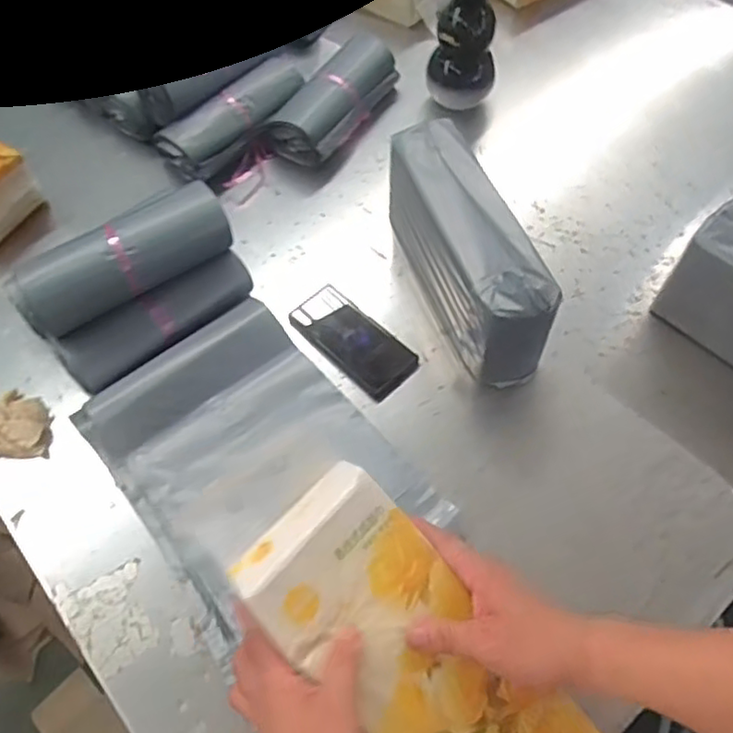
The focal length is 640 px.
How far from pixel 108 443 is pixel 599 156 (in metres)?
0.805

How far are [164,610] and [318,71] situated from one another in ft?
2.616

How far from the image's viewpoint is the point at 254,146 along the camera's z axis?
3.232 ft

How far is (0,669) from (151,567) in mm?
965

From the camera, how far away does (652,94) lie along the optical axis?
104.9cm

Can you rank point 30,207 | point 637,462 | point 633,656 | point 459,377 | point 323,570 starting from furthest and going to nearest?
point 30,207 → point 459,377 → point 637,462 → point 323,570 → point 633,656

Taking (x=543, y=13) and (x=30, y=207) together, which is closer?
(x=30, y=207)

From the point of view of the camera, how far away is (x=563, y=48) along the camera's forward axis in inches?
44.81

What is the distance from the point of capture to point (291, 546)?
48.5 cm

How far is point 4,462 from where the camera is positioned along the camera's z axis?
2.396 feet

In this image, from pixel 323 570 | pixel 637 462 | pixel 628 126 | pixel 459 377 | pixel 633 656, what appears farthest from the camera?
pixel 628 126

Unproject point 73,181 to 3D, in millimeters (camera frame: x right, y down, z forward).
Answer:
(-484, -306, 1062)

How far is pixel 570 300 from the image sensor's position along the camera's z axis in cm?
83.3

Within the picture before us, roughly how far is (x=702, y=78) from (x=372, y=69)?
0.552m

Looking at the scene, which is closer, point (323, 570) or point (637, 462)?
point (323, 570)

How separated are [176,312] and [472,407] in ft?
1.207

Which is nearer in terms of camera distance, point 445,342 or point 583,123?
point 445,342

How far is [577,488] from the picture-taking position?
691 mm

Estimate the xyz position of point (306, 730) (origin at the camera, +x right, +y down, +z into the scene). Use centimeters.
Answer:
(-4.0, 23.9, 42.2)

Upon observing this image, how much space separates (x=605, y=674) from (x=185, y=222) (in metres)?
0.604

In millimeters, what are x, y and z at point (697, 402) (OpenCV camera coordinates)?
(388, 42, 755)

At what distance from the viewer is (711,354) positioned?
790 millimetres

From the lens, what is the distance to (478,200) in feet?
2.436
